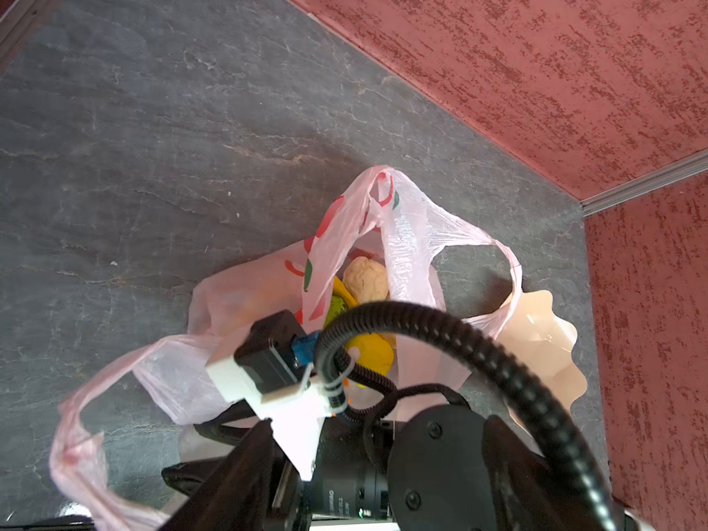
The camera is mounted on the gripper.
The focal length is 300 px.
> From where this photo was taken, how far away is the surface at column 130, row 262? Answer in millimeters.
350 mm
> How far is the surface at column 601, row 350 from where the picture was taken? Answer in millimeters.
748 mm
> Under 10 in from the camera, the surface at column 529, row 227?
Nope
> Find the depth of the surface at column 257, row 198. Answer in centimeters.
42.6 cm
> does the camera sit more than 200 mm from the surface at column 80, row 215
Yep
